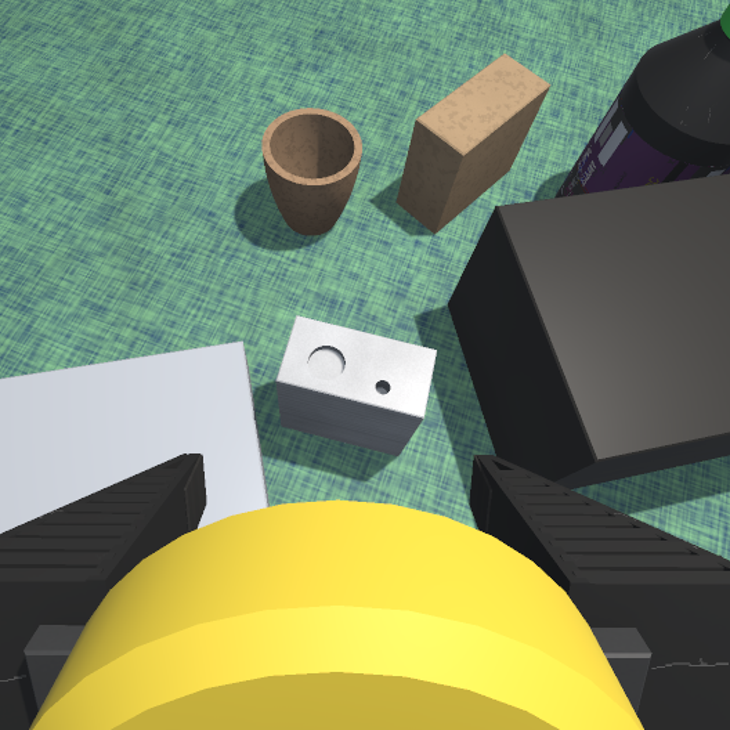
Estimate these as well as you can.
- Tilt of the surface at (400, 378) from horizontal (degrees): 0
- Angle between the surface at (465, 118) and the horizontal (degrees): 0
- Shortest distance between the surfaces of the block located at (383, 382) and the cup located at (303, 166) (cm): 8
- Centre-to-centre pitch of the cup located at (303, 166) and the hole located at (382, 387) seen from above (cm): 14
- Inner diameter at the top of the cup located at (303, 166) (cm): 4
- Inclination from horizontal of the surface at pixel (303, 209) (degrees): 82
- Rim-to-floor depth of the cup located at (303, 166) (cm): 5
